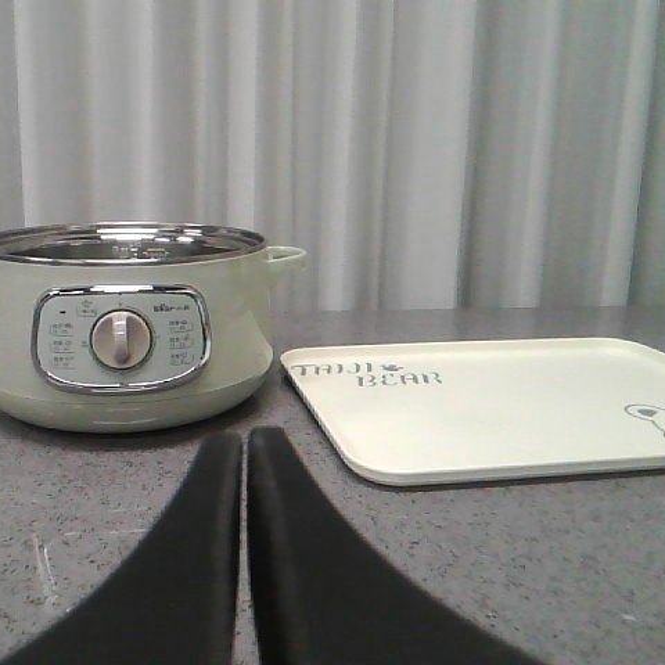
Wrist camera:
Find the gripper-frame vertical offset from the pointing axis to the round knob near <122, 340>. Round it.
Shift 4 inches down.

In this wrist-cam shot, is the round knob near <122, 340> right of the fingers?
No.

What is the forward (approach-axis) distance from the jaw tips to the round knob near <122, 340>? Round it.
Still 12 inches.

